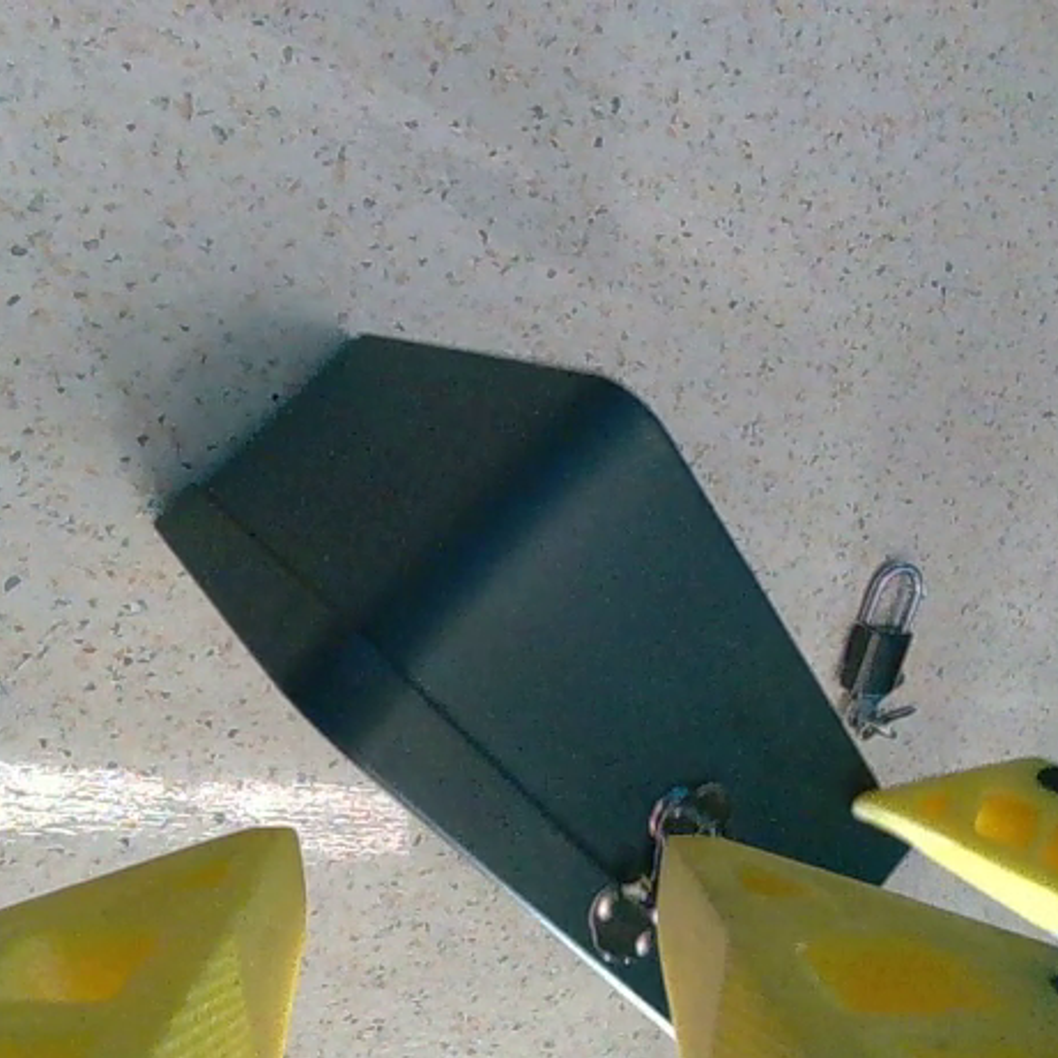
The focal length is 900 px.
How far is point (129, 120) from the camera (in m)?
0.210
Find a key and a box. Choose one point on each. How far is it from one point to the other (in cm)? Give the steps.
Key: at (886, 718), depth ≈ 41.7 cm
Box: at (491, 576), depth ≈ 14.4 cm
Offset in the image plane ≈ 20.7 cm
Depth offset = 41.7 - 14.4 = 27.3 cm
Distance = sqrt(offset in the image plane^2 + depth offset^2) = sqrt(20.7^2 + 27.3^2) = 34.3 cm
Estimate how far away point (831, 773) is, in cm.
19.9
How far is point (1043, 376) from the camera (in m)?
0.398
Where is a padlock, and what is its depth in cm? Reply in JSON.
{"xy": [879, 645], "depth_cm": 38.5}
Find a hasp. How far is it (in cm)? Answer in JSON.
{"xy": [608, 925], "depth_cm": 17.3}
